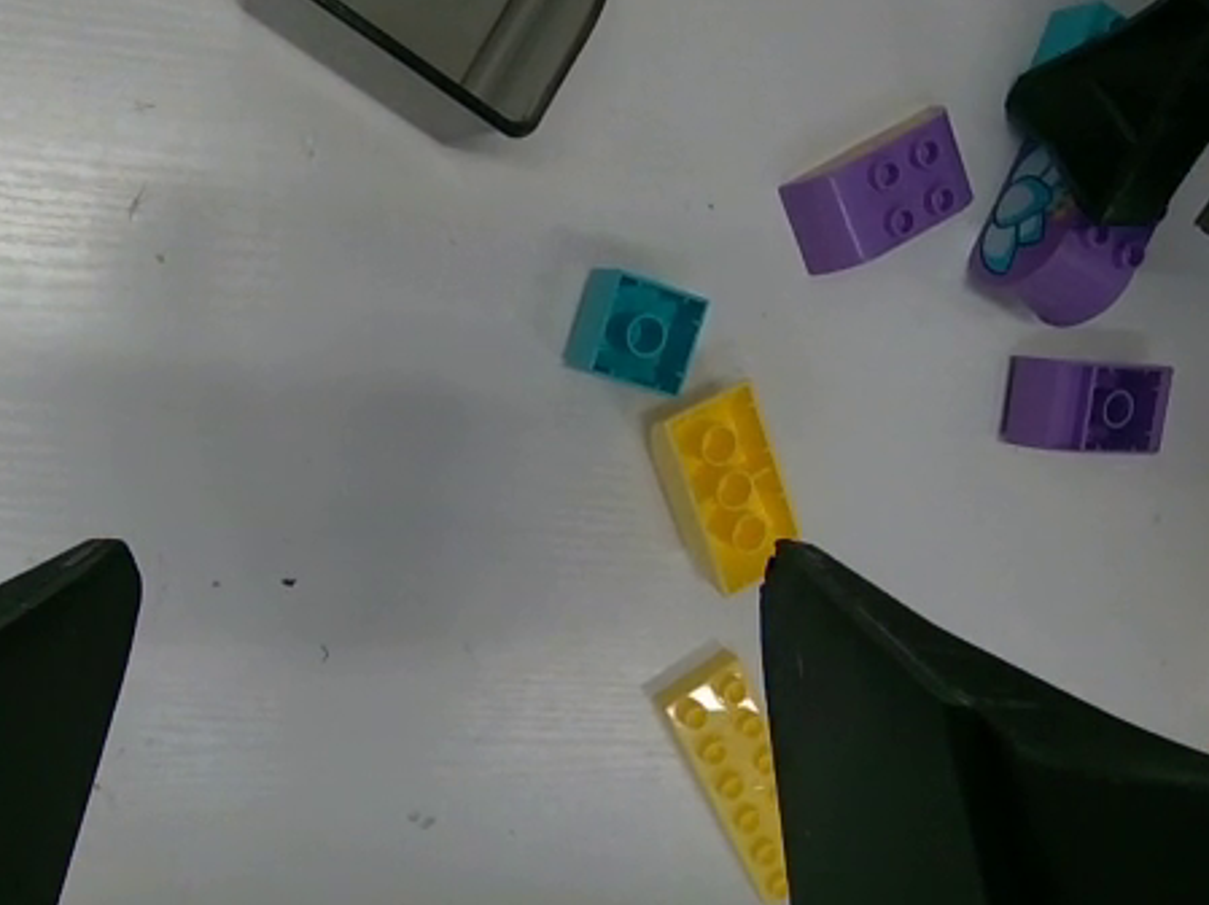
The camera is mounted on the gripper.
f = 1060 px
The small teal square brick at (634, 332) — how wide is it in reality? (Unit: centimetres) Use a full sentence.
The estimated width of the small teal square brick at (634, 332) is 3.6cm.
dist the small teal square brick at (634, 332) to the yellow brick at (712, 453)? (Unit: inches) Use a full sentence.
The small teal square brick at (634, 332) and the yellow brick at (712, 453) sit about 1.8in from each other.
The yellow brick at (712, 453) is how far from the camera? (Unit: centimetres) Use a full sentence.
Seen from the camera, the yellow brick at (712, 453) lies at a depth of 32.8cm.
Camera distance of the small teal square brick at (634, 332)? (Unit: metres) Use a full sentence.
The small teal square brick at (634, 332) is at a depth of 0.318m.
